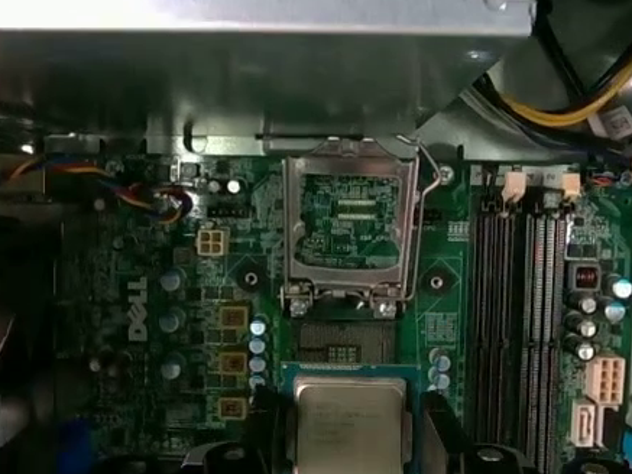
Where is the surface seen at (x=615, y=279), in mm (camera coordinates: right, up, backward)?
(119, -17, -223)

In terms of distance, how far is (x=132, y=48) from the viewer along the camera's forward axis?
10.0 cm

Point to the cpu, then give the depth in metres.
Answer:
[347,435], 0.154 metres

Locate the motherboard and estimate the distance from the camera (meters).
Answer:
(159, 308), 0.235 meters

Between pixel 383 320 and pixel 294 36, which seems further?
pixel 383 320

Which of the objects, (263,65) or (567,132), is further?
(567,132)

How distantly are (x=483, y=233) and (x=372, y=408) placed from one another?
3.92 inches

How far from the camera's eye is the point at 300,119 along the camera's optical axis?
0.184 meters

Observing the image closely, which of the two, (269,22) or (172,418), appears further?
(172,418)

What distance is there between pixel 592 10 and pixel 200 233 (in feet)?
0.604

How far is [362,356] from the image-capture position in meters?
0.231

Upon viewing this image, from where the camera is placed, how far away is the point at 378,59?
105 millimetres

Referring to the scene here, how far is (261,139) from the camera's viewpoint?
237mm

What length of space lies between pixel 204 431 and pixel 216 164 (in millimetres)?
110

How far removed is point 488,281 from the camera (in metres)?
0.226

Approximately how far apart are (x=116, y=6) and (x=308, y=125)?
0.382 ft

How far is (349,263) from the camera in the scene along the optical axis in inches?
9.10

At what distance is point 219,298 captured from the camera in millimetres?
234

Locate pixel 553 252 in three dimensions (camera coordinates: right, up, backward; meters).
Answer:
(0.094, -0.006, -0.224)
